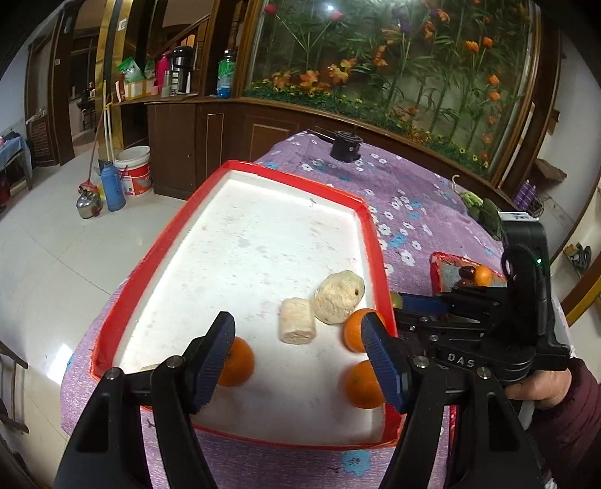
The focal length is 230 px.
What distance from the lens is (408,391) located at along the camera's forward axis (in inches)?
2.47

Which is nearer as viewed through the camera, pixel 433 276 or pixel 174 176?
pixel 433 276

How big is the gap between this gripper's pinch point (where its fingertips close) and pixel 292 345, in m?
0.048

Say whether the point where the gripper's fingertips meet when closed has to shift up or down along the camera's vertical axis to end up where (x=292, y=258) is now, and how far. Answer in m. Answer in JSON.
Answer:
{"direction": "up", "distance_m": 0.031}

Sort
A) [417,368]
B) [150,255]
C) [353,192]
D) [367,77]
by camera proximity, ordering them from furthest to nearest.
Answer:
[367,77] > [353,192] > [150,255] > [417,368]

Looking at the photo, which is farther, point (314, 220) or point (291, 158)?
point (291, 158)

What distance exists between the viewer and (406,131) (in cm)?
113.4

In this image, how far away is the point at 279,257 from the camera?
0.227m

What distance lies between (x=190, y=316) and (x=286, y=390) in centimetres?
9.0

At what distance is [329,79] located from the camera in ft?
3.348

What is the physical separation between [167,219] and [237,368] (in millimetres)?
1512

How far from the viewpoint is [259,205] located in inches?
11.07

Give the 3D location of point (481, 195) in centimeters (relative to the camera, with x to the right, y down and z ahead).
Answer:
(125.6, -40.1, 117.9)

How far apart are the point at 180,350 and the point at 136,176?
5.652 ft

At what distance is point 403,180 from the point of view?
51.0cm

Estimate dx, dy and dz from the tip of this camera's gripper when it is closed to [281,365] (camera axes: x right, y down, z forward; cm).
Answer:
(-1.1, 4.4, 2.2)

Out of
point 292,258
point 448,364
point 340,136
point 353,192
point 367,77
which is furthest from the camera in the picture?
point 367,77

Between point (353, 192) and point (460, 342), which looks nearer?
point (460, 342)

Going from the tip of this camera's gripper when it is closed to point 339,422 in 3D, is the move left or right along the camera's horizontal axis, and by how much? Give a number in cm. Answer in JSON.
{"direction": "right", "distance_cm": 2.9}

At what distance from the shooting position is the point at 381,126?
3.792 ft

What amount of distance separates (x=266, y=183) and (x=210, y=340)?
0.257 metres

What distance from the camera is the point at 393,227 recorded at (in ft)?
1.096

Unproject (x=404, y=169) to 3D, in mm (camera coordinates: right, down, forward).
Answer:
(303, -241, 574)

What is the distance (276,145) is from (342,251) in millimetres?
389

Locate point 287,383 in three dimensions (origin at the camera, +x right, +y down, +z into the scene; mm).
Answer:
(-7, 89, 143)

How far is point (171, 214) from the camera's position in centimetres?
139.2

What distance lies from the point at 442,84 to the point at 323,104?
766 millimetres
